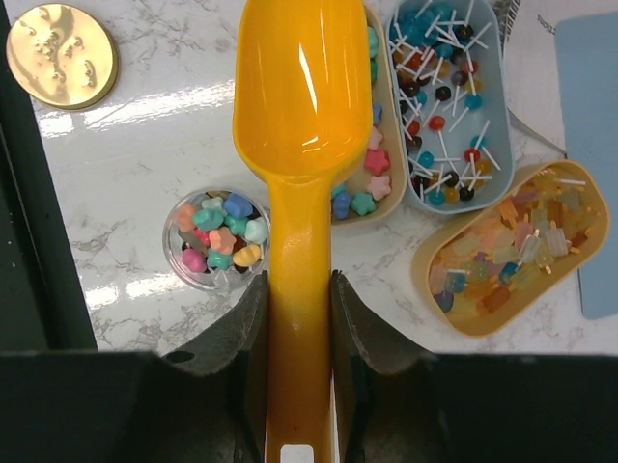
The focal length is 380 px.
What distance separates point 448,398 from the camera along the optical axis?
3.4 centimetres

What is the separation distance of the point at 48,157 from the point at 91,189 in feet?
0.143

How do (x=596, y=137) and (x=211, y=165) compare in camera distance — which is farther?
(x=596, y=137)

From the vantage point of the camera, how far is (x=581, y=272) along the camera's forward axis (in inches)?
15.52

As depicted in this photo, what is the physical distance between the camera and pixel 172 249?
1.082 ft

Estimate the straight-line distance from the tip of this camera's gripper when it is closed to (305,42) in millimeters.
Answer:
100

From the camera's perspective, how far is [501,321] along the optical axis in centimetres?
35.0

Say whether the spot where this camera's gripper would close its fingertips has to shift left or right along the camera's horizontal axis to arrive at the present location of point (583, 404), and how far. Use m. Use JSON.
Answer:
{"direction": "right", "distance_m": 0.025}

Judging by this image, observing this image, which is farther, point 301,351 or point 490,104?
point 490,104

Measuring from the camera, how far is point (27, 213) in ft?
1.082

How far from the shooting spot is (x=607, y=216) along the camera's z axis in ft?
1.143

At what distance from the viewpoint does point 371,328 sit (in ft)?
0.301

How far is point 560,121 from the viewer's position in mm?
374

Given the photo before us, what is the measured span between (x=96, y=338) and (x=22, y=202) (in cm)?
13.7

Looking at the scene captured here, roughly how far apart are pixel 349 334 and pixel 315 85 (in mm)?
108

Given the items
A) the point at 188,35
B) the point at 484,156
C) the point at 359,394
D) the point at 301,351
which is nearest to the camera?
the point at 359,394

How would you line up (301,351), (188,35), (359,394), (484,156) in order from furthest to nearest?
(484,156)
(188,35)
(301,351)
(359,394)

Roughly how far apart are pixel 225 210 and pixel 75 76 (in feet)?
0.555

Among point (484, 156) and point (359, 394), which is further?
point (484, 156)

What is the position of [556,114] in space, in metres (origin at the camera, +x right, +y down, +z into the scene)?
(0.248, -0.118, 0.372)

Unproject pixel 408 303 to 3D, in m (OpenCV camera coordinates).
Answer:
(0.102, 0.071, 0.377)

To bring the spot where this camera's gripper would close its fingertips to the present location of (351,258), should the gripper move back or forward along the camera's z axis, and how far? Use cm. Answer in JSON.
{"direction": "forward", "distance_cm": 21.7}

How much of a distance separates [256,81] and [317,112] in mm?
28

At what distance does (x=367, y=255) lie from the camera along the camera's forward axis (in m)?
0.368

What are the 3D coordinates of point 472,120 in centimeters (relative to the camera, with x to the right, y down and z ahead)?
(16.0, -10.9, 36.3)

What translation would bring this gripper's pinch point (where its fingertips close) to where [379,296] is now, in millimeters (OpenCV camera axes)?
(73, 42, 224)

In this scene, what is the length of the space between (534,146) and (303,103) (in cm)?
32.6
